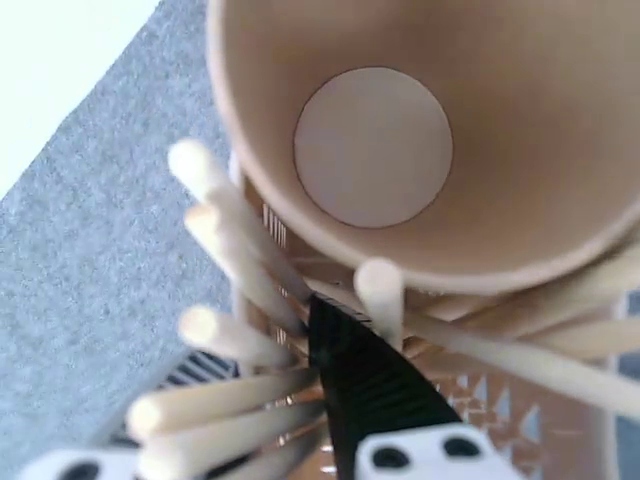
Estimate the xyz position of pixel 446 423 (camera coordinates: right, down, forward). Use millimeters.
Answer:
(24, 34, 81)

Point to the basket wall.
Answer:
[480, 395]

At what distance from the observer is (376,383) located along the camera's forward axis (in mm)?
93

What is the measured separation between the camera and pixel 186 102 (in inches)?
8.68

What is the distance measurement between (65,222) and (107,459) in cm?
20.7

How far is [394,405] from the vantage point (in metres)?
0.087

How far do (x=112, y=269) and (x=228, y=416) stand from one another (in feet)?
0.602

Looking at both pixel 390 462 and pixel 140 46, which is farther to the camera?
pixel 140 46

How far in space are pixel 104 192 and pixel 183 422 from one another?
0.617ft

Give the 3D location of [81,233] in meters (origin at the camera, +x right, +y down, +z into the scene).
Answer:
(-0.123, -0.001, 0.248)

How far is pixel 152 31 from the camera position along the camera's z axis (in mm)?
215

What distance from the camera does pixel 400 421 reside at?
0.083m

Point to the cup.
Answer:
(400, 150)

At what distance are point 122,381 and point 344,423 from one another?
0.213 m

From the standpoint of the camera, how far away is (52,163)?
9.56 inches

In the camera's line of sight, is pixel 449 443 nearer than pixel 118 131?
Yes

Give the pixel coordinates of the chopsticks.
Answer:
(235, 251)

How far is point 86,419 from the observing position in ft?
0.886

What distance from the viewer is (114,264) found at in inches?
9.75
